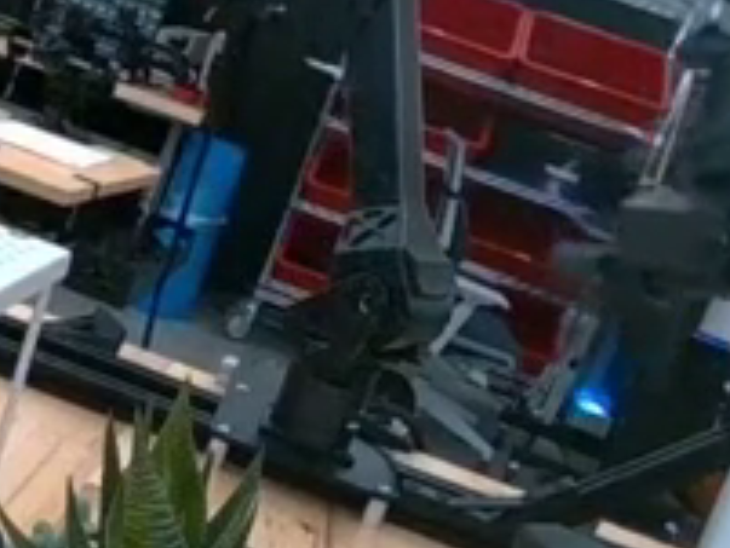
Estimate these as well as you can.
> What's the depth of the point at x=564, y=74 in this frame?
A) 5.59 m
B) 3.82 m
B
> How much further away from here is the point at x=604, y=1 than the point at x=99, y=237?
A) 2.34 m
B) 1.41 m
B
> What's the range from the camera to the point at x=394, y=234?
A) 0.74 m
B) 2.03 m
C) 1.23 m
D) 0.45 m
A
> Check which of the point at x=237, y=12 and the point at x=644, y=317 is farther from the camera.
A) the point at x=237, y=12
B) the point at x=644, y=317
A
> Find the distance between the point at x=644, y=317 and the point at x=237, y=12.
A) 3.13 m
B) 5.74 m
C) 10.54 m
A
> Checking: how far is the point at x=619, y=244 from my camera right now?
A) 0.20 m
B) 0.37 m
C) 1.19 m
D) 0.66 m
D
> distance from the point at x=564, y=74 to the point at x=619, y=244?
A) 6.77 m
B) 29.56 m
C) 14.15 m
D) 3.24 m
D
